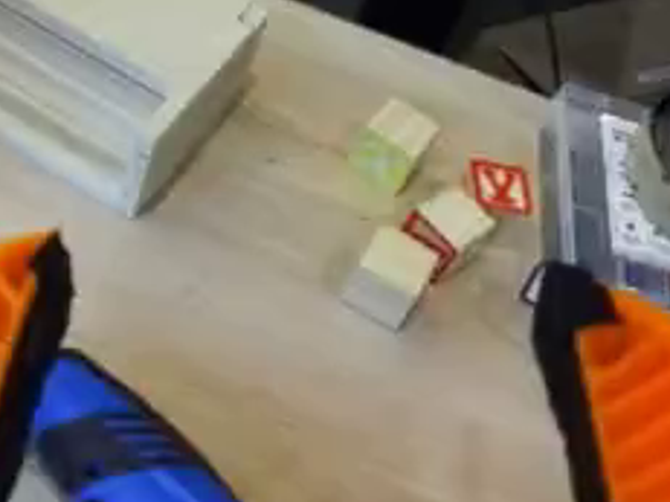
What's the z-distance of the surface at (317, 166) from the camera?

53.0 centimeters

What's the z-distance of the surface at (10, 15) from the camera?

46.7 centimeters

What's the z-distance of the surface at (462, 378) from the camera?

48.3 centimeters

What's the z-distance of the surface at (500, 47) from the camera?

188.7 centimeters

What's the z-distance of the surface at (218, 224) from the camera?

48.9 centimeters

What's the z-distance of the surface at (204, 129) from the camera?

50.2 centimeters

